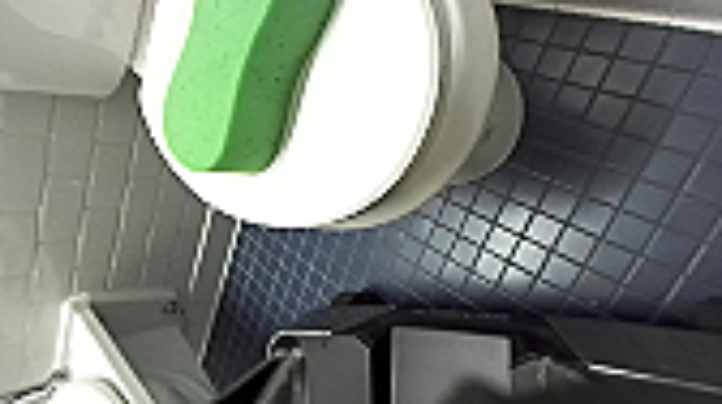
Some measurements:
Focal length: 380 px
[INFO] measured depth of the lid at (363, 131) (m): 0.313
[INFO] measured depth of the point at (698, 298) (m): 0.525
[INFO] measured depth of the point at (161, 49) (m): 0.530
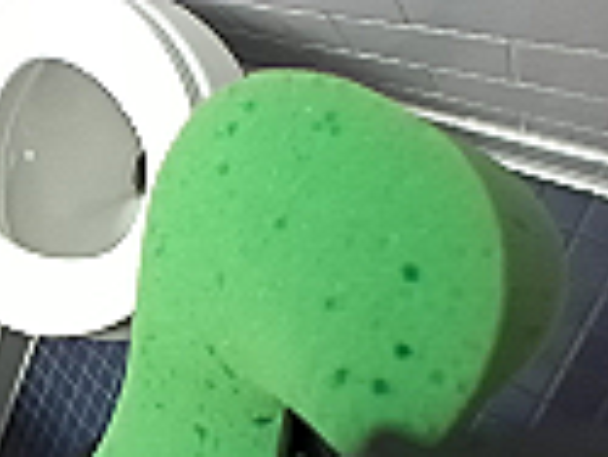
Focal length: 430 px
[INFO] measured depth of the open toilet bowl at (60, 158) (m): 0.611
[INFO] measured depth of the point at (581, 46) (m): 0.331
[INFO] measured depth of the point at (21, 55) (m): 0.456
